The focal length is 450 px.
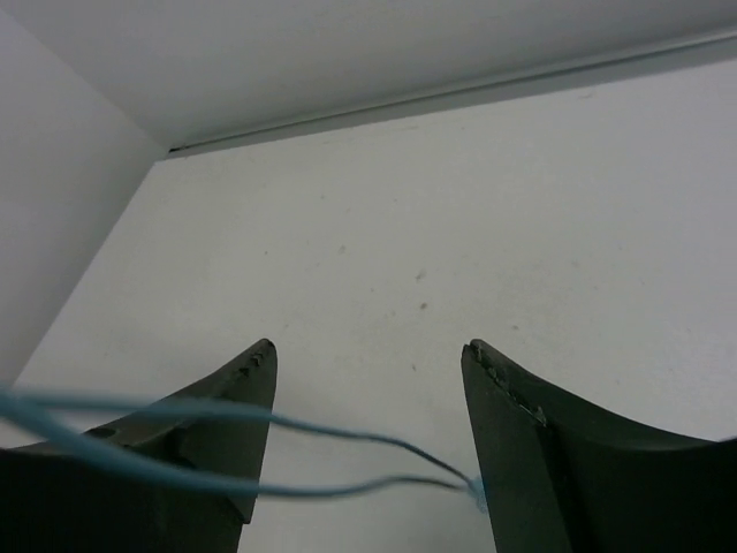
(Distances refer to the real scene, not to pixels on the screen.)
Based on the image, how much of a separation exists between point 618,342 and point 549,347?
38mm

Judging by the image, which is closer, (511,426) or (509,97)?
(511,426)

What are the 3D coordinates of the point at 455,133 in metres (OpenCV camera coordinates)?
(0.078, -0.132, 0.413)

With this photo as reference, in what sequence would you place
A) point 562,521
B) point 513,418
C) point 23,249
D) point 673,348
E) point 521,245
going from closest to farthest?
point 562,521, point 513,418, point 673,348, point 521,245, point 23,249

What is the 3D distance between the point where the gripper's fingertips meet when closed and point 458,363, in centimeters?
16.5

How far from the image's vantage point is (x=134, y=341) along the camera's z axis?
50.3 centimetres

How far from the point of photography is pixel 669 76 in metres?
0.329

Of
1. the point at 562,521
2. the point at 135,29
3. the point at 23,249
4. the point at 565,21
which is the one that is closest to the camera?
the point at 562,521

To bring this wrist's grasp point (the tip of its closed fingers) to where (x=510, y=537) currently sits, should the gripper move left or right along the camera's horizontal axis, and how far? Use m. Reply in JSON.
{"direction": "right", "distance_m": 0.034}

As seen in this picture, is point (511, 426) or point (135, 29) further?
point (135, 29)

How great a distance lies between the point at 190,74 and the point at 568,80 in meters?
0.500

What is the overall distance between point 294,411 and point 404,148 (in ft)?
0.860

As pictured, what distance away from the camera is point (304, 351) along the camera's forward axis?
1.219 ft

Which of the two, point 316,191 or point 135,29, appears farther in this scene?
point 135,29

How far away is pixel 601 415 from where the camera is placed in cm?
8.4

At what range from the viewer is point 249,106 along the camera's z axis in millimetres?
650

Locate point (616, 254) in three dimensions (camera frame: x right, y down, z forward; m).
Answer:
(0.155, -0.015, 0.281)

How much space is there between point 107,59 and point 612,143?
2.275ft

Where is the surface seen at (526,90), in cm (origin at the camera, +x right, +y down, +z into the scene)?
(14.2, -16.9, 40.6)

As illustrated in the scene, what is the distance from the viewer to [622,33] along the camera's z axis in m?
0.385

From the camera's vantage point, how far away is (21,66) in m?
0.663

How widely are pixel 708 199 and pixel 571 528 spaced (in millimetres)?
278

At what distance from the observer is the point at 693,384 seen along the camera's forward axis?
22.8 centimetres

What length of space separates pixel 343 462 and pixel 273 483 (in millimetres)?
58

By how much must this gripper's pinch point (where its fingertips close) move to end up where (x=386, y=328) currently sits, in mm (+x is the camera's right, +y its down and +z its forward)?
(14, 15, 193)

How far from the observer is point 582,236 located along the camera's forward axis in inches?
11.77

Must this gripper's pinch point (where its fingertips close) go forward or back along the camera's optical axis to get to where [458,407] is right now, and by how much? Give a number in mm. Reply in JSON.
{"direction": "forward", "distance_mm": 135}
